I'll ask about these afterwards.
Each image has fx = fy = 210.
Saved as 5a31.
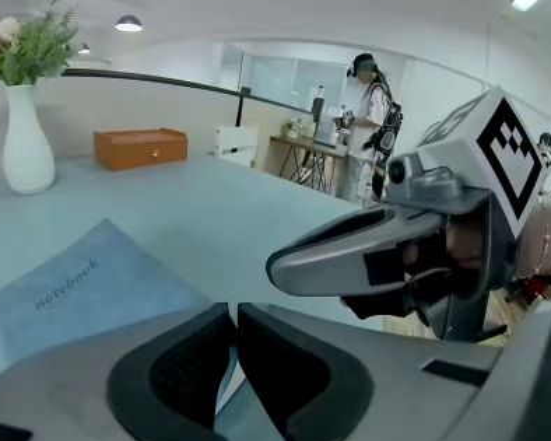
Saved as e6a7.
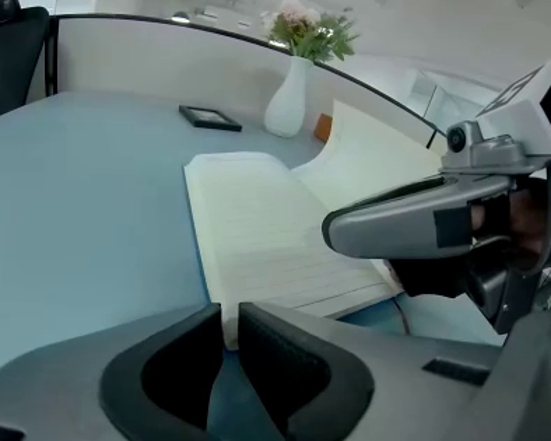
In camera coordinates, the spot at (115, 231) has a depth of 5.0in.
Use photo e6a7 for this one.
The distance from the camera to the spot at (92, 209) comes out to 5.2in.
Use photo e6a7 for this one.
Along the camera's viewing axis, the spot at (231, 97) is 24.4in out.
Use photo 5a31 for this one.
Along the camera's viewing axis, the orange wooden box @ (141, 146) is 17.3in out.
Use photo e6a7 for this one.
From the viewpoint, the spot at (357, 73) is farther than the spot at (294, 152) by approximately 144.1in.
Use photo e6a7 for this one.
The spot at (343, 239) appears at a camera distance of 4.7in.
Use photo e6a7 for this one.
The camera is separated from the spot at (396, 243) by 4.2in.
